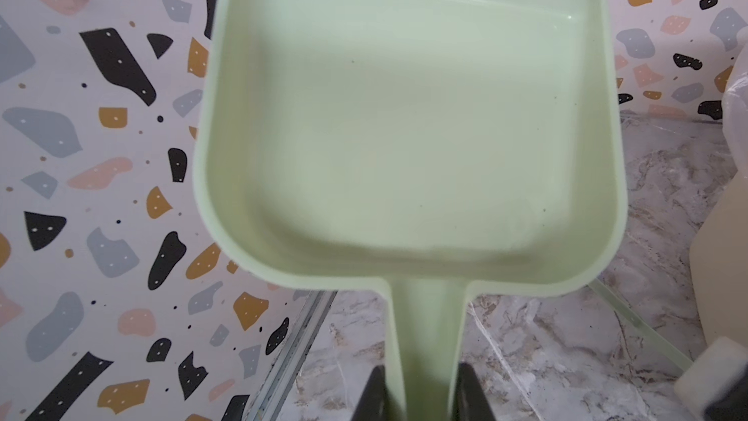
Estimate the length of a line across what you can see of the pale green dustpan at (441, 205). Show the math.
Physical size ~ 11.7 cm
Opposite edges: (194, 169), (622, 233)
Size in pixels = sqrt((622 - 194)**2 + (233 - 169)**2) = 433 px
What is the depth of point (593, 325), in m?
0.384
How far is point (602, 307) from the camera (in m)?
0.394
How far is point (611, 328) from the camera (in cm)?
37.9
